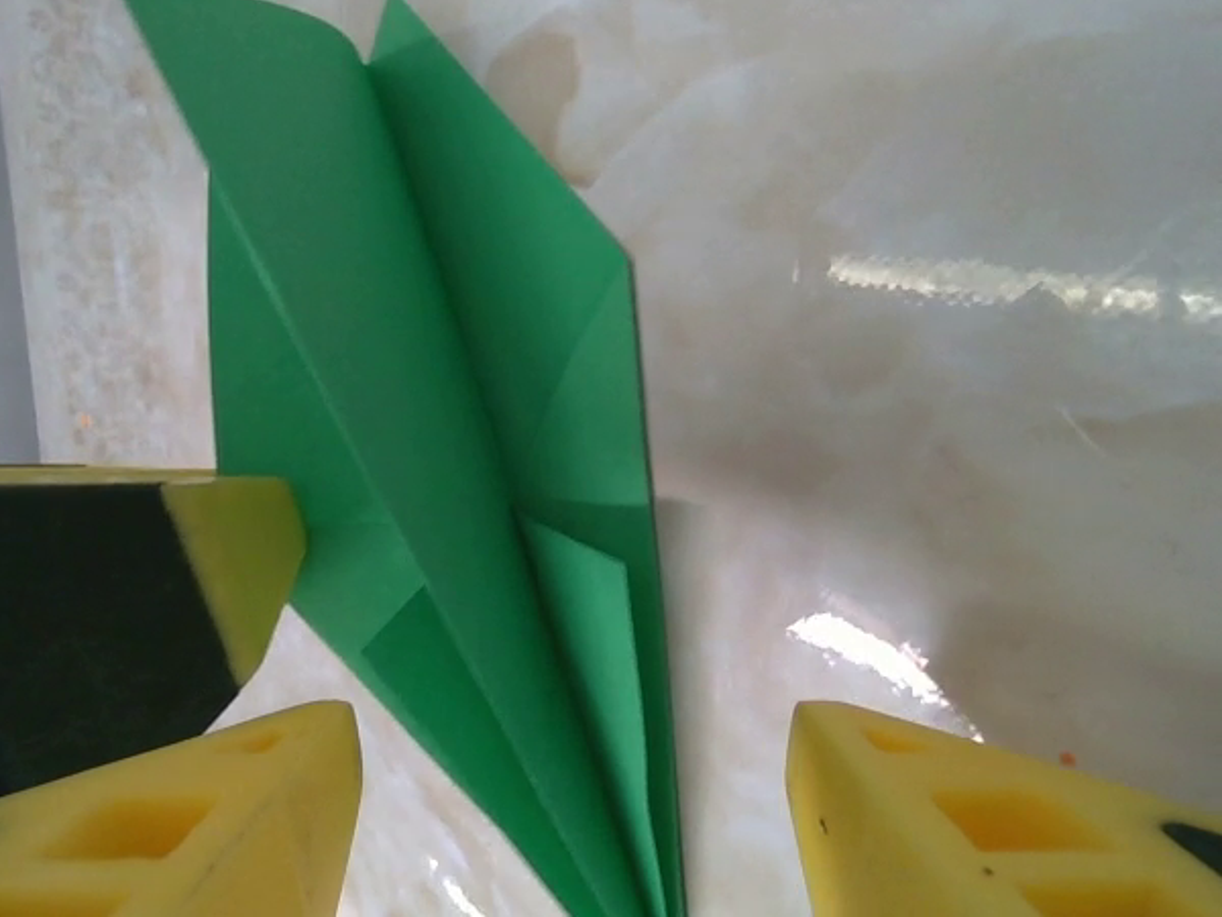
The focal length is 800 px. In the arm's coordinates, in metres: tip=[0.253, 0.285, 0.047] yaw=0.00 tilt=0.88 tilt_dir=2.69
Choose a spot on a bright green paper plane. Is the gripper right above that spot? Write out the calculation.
Bright green paper plane: at (422, 325)
Going straight down, the gripper lands at: (760, 656)
Offset right in the image ≈ -0.063 m
Offset up in the image ≈ 0.050 m
Image right, in the arm's axes = (cos(yaw), sin(yaw)) = (cos(0.00), sin(0.00)) = (1.000, 0.000)
Image up, in the arm's axes = (-sin(yaw), cos(yaw)) = (0.000, 1.000)
Move = offset right × image right + offset up × image up = -0.063 × (1.000, 0.000) + 0.050 × (0.000, 1.000) = (-0.063, 0.050) m
Target = tip + move = (0.253, 0.285) + (-0.063, 0.050) = (0.190, 0.335) m
Length of the move = √((-0.063)² + 0.050²) = 0.080 m
Lined up (within 0.02 m)? 0.080 ≥ 0.02, so no
